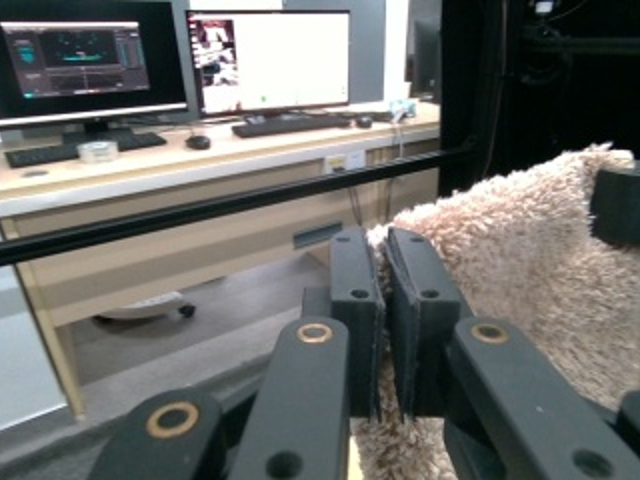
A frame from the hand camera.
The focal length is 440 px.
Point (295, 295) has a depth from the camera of 1.94 meters.
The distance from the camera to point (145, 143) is 1.39 meters.
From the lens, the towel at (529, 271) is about 0.15 meters away.
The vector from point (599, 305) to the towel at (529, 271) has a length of 0.03 meters.
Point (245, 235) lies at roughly 1.46 meters from the camera.
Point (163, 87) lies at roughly 1.51 meters from the camera.
